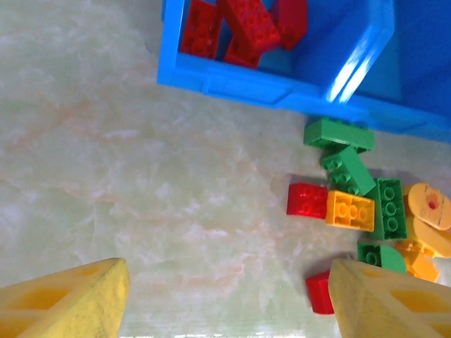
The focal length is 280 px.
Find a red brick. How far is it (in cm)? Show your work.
Pixel: (320, 292)
Edge pixels: (317, 274), (321, 314)
Apparent span = sqrt((321 - 317)**2 + (314 - 274)**2) = 40 px
Actual span ~ 3.5 cm
Depth = focal length * actual span / apparent span = 280 * 3.5 / 40 = 24.5 cm
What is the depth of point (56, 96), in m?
0.235
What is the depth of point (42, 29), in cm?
24.1
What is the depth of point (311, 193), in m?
0.264
